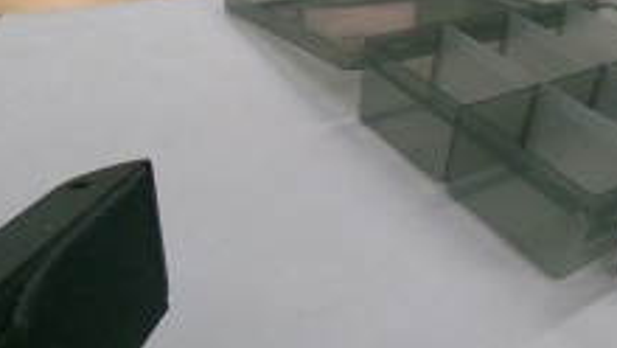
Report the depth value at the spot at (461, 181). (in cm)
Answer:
Approx. 23.7 cm.
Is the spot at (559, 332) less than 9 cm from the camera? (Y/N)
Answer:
N.
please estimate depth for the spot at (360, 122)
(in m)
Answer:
Approx. 0.288 m.
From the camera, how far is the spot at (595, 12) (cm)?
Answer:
Approx. 34.4 cm.
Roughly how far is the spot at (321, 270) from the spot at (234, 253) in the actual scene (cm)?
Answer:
Approx. 3.0 cm.
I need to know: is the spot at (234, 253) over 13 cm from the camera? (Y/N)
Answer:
Y.
